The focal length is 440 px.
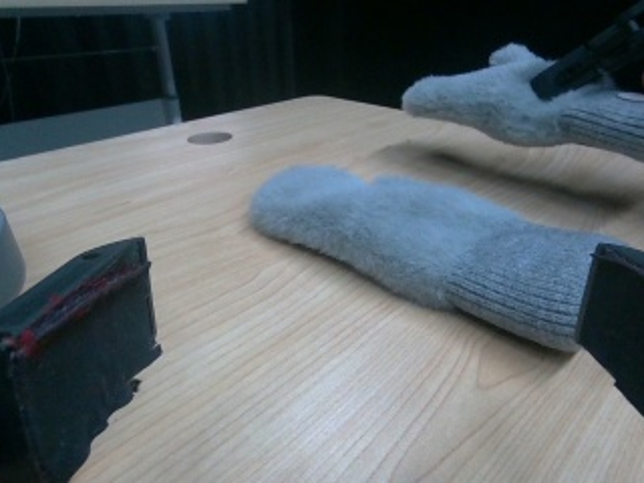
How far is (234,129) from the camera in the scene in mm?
524

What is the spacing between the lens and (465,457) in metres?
0.148

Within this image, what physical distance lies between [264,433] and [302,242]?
5.05 inches

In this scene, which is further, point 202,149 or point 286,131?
point 286,131

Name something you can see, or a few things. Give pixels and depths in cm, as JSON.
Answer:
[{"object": "held mitten", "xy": [550, 107], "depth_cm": 30.8}, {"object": "flat mitten", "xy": [421, 236], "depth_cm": 22.5}]

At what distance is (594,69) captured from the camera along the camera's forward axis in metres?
0.287

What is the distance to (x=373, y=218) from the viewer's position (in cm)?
23.6

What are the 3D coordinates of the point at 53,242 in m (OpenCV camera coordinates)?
(-0.175, 0.001, 0.284)

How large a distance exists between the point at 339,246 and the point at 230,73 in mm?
1767

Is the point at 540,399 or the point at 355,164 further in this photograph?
the point at 355,164

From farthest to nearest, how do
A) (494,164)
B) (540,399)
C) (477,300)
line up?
(494,164) → (477,300) → (540,399)

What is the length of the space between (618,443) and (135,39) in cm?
182.2

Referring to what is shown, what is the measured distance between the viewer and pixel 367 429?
158mm

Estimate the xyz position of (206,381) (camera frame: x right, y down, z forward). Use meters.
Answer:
(-0.047, 0.057, 0.179)

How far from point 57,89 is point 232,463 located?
174.4 centimetres

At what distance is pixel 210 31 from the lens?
5.631 feet

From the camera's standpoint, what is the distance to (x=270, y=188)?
29.4cm

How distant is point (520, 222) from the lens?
228 millimetres
